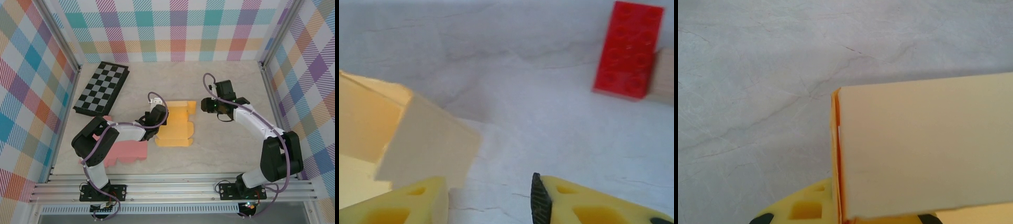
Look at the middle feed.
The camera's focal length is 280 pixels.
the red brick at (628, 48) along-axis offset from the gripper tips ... 10.7 centimetres.
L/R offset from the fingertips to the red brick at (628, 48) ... 9.2 centimetres right.
